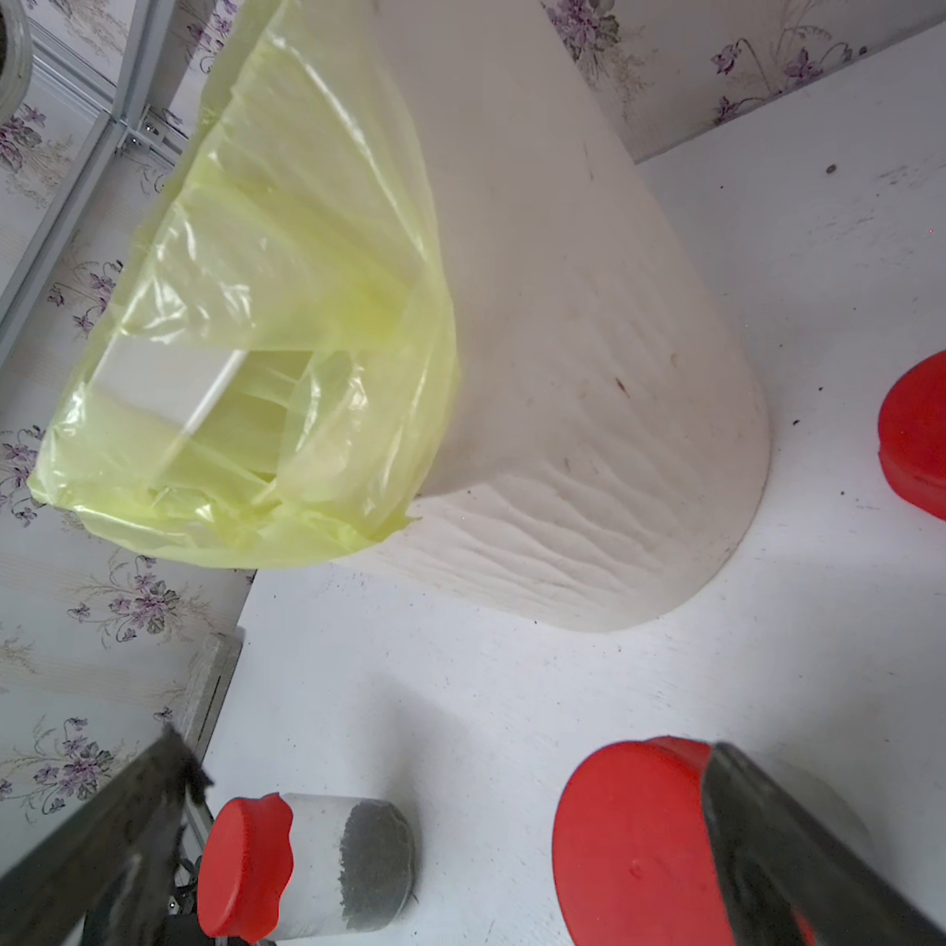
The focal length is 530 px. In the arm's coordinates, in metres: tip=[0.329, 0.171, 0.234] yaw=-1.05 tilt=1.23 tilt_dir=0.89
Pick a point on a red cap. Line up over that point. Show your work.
Red cap: at (635, 872)
Spot straight below the gripper: (833, 830)
Gap right in the image ≈ -0.021 m
Gap up in the image ≈ -0.013 m
Image right, in the arm's axes = (cos(yaw), sin(yaw)) = (cos(-1.05), sin(-1.05)) = (0.498, -0.867)
Image up, in the arm's axes = (-sin(yaw), cos(yaw)) = (0.867, 0.498)
Move = gap right × image right + gap up × image up = -0.021 × (0.498, -0.867) + (-0.013) × (0.867, 0.498) = (-0.022, 0.012) m
New position = tip + move = (0.329, 0.171) + (-0.022, 0.012) = (0.307, 0.183) m
Distance to move = √((-0.022)² + 0.012²) = 0.025 m
Already lined up (within 0.02 m)? 0.025 ≥ 0.02, so no
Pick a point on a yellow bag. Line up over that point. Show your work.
Yellow bag: at (283, 258)
Spot straight below the gripper: (833, 830)
Gap right in the image ≈ 0.001 m
Gap up in the image ≈ 0.090 m
Image right, in the arm's axes = (cos(yaw), sin(yaw)) = (cos(-1.05), sin(-1.05)) = (0.498, -0.867)
Image up, in the arm's axes = (-sin(yaw), cos(yaw)) = (0.867, 0.498)
Move = gap right × image right + gap up × image up = 0.001 × (0.498, -0.867) + 0.090 × (0.867, 0.498) = (0.079, 0.044) m
New position = tip + move = (0.329, 0.171) + (0.079, 0.044) = (0.408, 0.215) m
Distance to move = √(0.079² + 0.044²) = 0.090 m
Already lined up (within 0.02 m)? 0.090 ≥ 0.02, so no
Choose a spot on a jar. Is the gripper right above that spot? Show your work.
Jar: at (309, 862)
Spot straight below the gripper: (833, 830)
Gap right in the image ≈ -0.262 m
Gap up in the image ≈ -0.011 m
Image right, in the arm's axes = (cos(yaw), sin(yaw)) = (cos(-1.05), sin(-1.05)) = (0.498, -0.867)
Image up, in the arm's axes = (-sin(yaw), cos(yaw)) = (0.867, 0.498)
Move = gap right × image right + gap up × image up = -0.262 × (0.498, -0.867) + (-0.011) × (0.867, 0.498) = (-0.140, 0.222) m
New position = tip + move = (0.329, 0.171) + (-0.140, 0.222) = (0.189, 0.393) m
Distance to move = √((-0.140)² + 0.222²) = 0.262 m
Lined up (within 0.02 m)? 0.262 ≥ 0.02, so no
